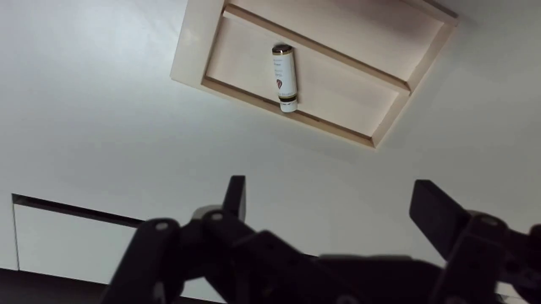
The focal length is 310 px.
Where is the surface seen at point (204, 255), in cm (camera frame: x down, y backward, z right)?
(3.8, -11.5, -2.5)

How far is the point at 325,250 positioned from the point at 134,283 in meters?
0.359

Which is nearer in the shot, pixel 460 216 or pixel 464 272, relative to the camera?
pixel 464 272

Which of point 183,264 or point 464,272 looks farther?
point 183,264

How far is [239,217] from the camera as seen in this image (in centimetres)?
13.0

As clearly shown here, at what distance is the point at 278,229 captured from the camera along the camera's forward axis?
0.390 m

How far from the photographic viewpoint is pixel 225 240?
101mm

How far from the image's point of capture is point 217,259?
116 mm

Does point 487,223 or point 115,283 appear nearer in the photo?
point 115,283

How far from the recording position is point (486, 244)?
0.095 meters

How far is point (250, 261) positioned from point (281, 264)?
1.0cm

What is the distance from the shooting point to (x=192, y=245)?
111 millimetres

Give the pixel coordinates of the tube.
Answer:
(285,76)

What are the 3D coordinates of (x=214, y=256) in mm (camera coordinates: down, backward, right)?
(39, -116, -22)

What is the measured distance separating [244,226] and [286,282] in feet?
0.115

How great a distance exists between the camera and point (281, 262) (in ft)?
0.279

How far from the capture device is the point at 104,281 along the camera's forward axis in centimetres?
42.7

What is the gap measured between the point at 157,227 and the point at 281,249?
44 mm
